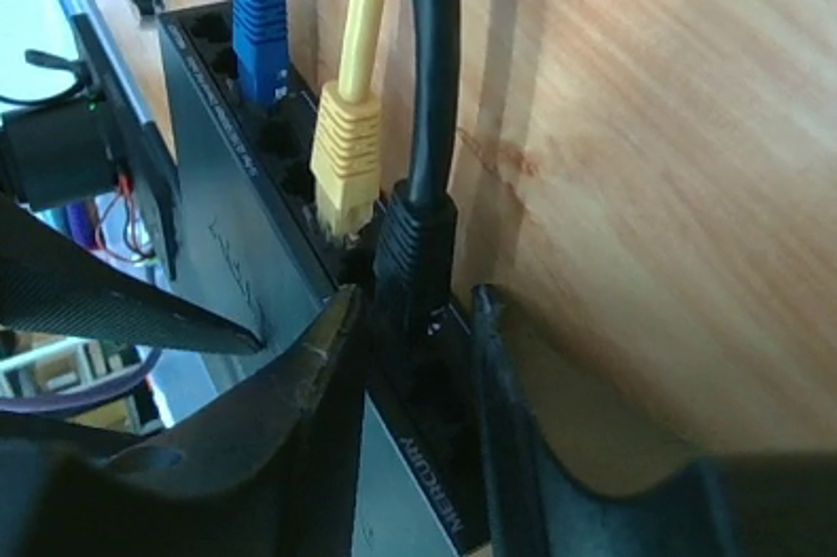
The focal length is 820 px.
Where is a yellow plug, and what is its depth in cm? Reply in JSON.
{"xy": [344, 162], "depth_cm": 15.6}
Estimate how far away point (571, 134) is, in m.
0.113
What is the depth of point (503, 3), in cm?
11.8
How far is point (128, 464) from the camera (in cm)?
7.2
